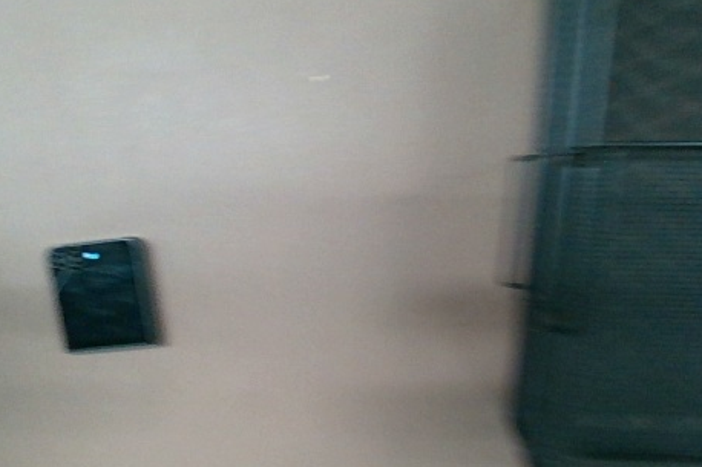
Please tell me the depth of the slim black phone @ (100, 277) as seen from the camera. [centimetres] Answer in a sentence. Relative to the camera, the slim black phone @ (100, 277) sits at a depth of 45.1 cm.
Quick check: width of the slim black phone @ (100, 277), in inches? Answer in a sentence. The true width of the slim black phone @ (100, 277) is 3.0 in.
